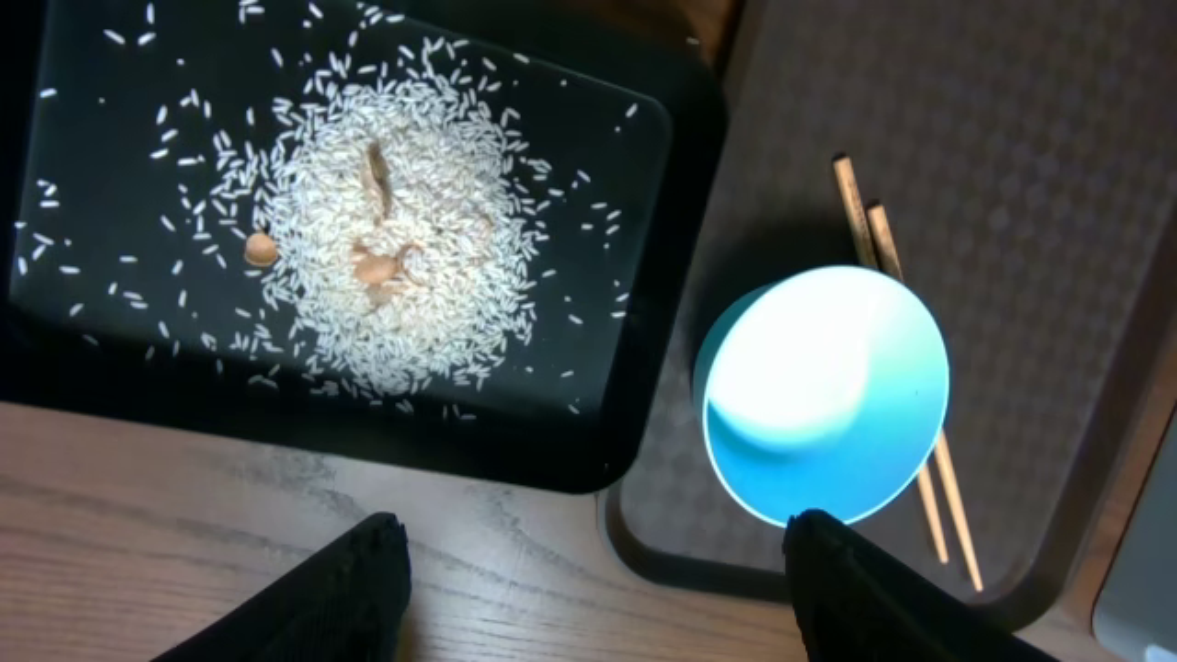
Suppose a camera move to centre the bowl at (822, 355) is too small. Which side of centre will the bowl at (822, 355) still be on, right or left?
1: right
2: left
=> 1
A hand reaching in from which edge of the photo is less likely to knock the bowl at (822, 355), right or left?
1: left
2: right
=> 1
Taking min over x of the image's centre point and the black tray at (79, 144), which would be picked, the centre or the object?
1: the object
2: the centre
=> 1
